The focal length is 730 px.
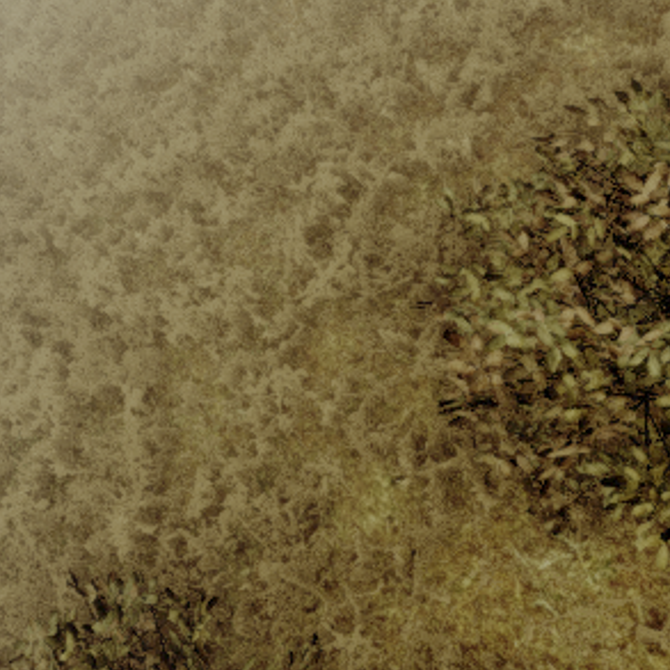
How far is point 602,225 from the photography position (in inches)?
140

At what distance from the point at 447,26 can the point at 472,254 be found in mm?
2018

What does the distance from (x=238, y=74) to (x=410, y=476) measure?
4613 mm

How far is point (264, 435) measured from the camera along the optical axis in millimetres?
6335

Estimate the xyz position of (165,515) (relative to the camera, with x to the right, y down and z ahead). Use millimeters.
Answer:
(-1531, 1552, 6584)

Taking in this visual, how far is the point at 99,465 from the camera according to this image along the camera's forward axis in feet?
21.3

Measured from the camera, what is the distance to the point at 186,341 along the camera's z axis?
6855 mm

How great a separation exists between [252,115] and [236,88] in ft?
1.25

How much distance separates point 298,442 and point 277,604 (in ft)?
3.97

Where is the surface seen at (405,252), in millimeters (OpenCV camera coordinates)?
(513, -691, 6042)

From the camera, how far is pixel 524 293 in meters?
3.62

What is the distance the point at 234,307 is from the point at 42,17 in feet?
17.9

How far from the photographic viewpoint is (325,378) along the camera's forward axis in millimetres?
6411

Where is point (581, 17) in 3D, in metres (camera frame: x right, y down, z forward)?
(2.06, -2.76, 6.50)

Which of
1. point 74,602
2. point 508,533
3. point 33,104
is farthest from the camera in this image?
point 33,104

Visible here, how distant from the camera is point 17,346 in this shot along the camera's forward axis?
7.70 metres

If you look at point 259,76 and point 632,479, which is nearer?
point 632,479

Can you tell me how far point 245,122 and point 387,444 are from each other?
334 cm

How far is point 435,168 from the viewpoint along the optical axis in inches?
250

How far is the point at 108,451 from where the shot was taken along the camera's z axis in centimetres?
682

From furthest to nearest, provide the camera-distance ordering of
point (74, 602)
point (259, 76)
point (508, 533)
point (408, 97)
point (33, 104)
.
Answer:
point (33, 104) → point (259, 76) → point (408, 97) → point (74, 602) → point (508, 533)

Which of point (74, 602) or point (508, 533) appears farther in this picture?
point (74, 602)

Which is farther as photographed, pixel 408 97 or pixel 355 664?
pixel 408 97
